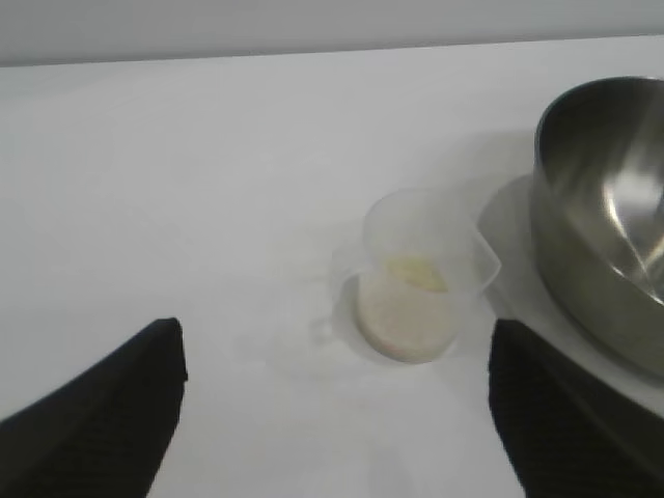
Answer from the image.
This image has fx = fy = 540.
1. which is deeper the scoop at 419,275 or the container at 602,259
scoop
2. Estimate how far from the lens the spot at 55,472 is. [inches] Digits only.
2.6
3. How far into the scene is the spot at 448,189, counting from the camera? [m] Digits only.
0.402
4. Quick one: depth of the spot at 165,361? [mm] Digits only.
99
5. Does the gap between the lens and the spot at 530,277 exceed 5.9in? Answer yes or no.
yes
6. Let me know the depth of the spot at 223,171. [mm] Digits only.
386
